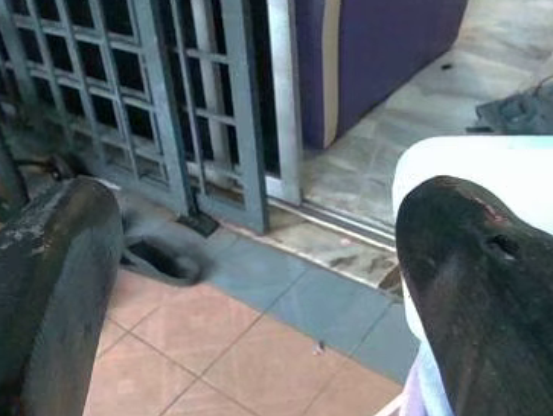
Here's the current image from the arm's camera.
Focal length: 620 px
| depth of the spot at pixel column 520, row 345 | 0.07 metres |
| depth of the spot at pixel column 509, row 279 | 0.07 metres |
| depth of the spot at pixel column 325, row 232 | 1.31 metres |
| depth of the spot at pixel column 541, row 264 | 0.07 metres |
